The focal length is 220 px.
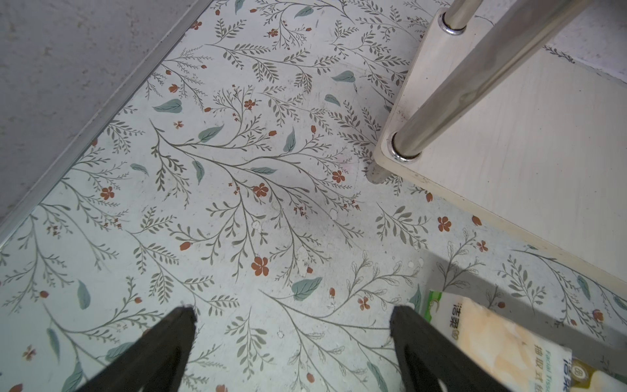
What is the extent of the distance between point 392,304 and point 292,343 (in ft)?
0.34

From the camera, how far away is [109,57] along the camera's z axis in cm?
28.9

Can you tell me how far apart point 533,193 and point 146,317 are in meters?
0.36

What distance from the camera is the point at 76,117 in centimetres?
28.4

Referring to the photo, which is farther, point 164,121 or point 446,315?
point 164,121

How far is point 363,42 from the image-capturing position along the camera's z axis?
30.7 centimetres

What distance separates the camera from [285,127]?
264mm

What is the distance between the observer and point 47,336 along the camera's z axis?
7.64 inches

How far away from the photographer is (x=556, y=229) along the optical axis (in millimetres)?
179

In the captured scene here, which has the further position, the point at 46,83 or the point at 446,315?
the point at 46,83

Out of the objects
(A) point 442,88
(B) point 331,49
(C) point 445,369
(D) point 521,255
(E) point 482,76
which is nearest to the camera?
(C) point 445,369

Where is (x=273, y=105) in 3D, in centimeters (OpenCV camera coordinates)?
(-3.0, -10.2, 27.1)

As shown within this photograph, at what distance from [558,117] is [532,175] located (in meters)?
0.07

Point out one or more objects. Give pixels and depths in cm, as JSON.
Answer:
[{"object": "white box", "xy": [492, 339], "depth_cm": 16.3}]

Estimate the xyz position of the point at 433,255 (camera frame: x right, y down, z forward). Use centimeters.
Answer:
(14.4, 6.2, 23.3)

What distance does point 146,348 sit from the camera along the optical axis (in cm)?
6.7

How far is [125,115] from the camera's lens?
255mm

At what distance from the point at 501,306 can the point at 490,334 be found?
0.09 m
